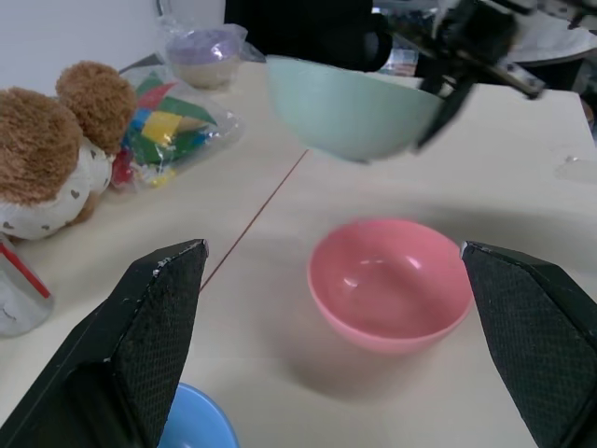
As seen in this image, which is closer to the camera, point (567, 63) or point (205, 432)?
point (205, 432)

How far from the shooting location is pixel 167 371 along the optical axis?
0.238ft

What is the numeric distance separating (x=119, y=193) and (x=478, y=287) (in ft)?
1.436

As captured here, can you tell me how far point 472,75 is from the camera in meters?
0.261

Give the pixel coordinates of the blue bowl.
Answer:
(191,425)

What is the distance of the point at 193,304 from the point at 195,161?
424mm

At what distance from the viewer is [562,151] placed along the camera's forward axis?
48.2 centimetres

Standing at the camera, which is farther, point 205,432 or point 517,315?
point 205,432

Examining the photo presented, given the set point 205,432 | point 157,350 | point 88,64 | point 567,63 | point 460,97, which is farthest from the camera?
point 567,63

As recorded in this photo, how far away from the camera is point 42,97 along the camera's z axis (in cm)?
30.5

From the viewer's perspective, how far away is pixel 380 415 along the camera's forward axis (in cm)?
24.7

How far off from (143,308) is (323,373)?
0.753 feet

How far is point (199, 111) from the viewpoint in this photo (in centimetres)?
50.2

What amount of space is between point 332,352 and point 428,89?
8.60 inches

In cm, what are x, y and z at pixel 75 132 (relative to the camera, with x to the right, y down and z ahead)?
(-19.3, -8.2, 31.5)

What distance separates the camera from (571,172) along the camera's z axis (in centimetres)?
44.7

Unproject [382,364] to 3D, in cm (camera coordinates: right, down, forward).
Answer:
(6.3, 10.3, 27.3)

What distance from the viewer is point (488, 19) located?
0.238 metres
